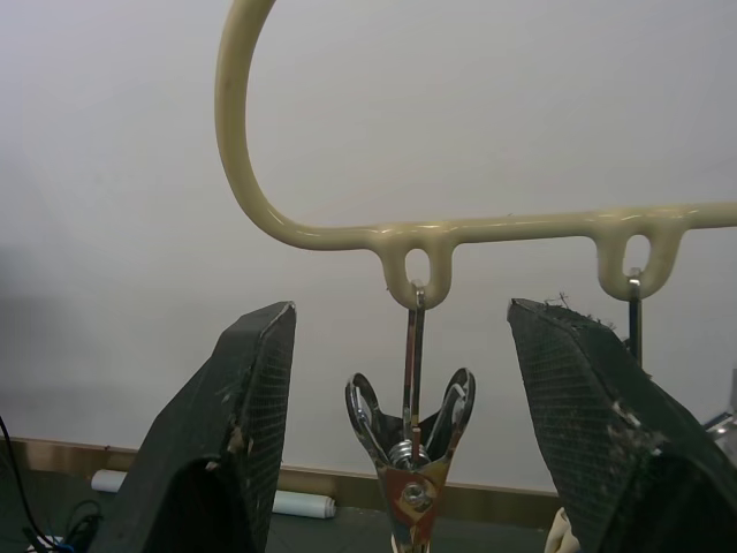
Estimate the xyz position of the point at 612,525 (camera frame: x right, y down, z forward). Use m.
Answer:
(0.035, 0.036, 0.063)

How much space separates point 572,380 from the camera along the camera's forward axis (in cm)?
7.4

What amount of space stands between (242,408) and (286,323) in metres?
0.029

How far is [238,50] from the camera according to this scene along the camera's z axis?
0.097 metres

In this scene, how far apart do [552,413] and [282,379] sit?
5.1cm

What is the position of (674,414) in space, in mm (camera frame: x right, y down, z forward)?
(42, 19, 61)

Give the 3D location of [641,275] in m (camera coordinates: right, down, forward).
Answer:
(0.084, 0.001, 0.137)

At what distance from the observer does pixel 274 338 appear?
3.24 inches

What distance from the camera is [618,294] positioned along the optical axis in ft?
0.444

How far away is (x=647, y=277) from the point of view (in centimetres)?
13.2

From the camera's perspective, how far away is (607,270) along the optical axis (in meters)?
0.130

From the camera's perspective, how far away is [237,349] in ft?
0.247

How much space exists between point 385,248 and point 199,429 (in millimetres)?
77

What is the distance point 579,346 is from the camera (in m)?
0.074

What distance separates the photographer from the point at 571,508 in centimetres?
7.5
